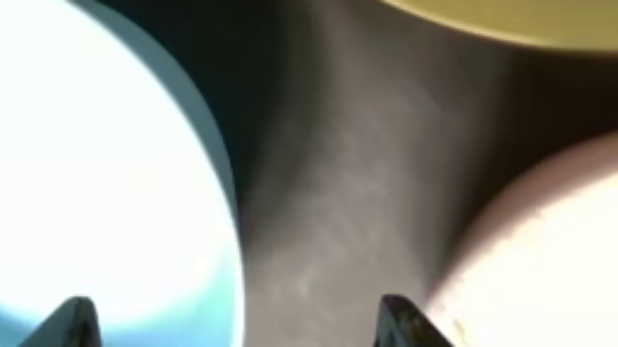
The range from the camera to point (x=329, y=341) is 192 mm.
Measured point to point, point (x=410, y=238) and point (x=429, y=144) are 22 mm apart.
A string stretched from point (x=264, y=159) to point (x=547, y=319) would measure 68 mm.
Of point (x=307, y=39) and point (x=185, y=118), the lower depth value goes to point (x=185, y=118).
